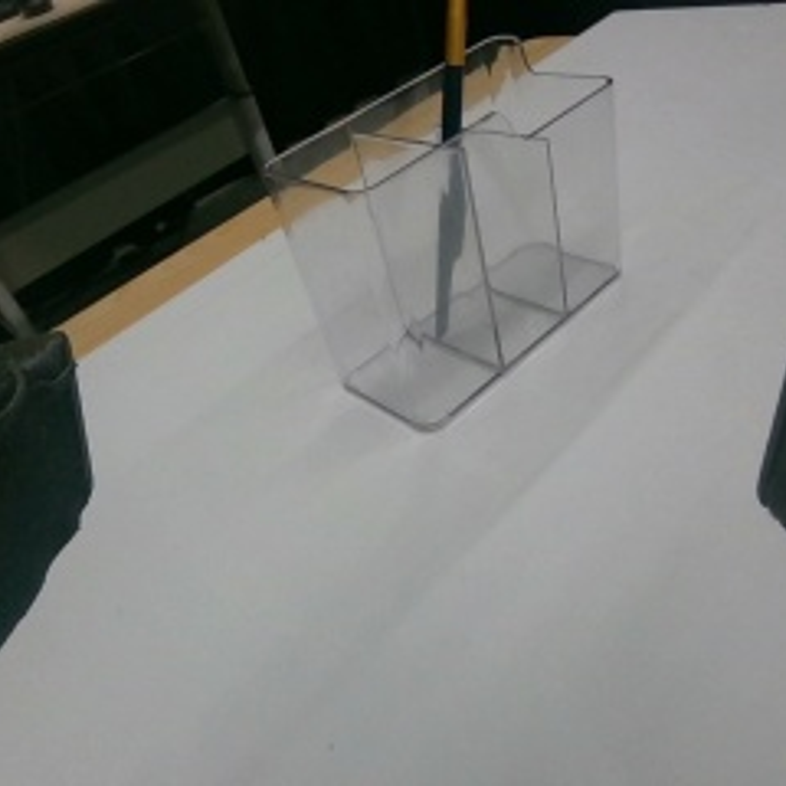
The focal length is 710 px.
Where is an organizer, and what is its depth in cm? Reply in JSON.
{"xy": [453, 234], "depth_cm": 24.1}
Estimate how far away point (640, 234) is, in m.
0.344
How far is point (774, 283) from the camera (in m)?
0.289
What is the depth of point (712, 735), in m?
0.168
